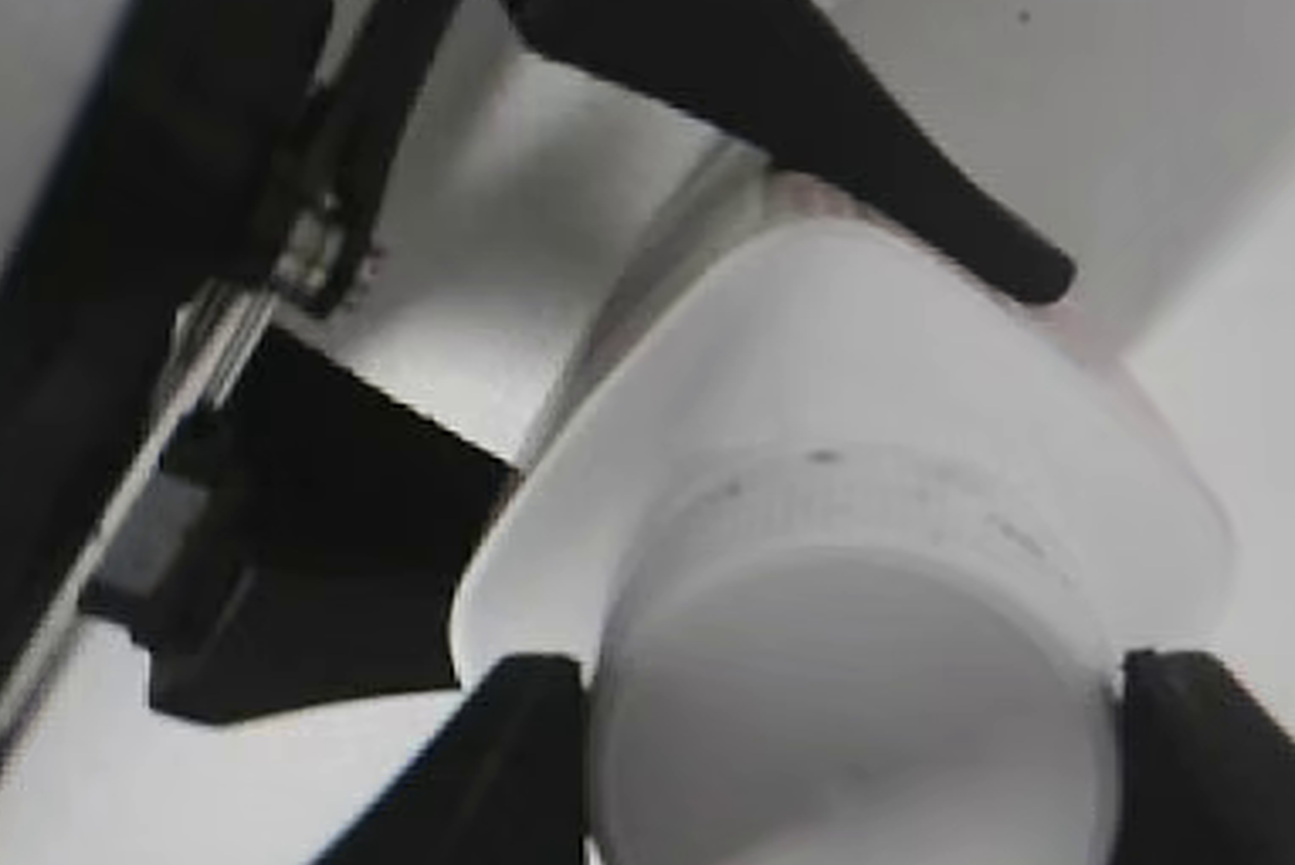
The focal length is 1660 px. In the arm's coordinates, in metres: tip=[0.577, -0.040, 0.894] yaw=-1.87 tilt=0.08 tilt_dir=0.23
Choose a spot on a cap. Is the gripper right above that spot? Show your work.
Cap: pixel (849, 815)
Going straight down, the gripper lands at: (860, 779)
Error right in the picture ≈ 0.000 m
Error up in the picture ≈ 0.003 m
Picture right, in the arm's axes = (cos(yaw), sin(yaw)) = (cos(-1.87), sin(-1.87)) = (-0.295, -0.956)
Picture up, in the arm's axes = (-sin(yaw), cos(yaw)) = (0.956, -0.295)
Move = error right × picture right + error up × picture up = 0.000 × (-0.295, -0.956) + 0.003 × (0.956, -0.295) = (0.003, -0.001) m
New position = tip + move = (0.577, -0.040) + (0.003, -0.001) = (0.580, -0.041) m
Length of the move = √(0.003² + (-0.001)²) = 0.003 m
Lined up (within 0.02 m)? 0.003 < 0.02, so yes
